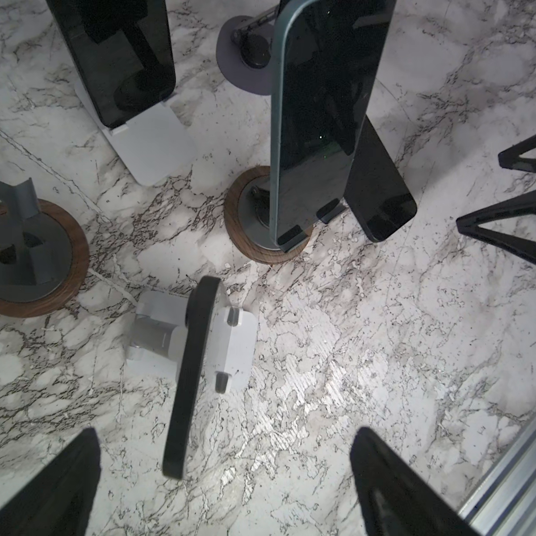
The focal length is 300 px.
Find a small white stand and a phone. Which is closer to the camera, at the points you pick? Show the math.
Small white stand: pixel (153, 146), depth ≈ 27.9 cm
Phone: pixel (115, 34), depth ≈ 19.6 cm
Depths: 19.6 < 27.9
Closer to the camera: phone
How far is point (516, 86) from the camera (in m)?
0.402
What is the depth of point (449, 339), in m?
0.335
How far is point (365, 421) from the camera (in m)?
0.303
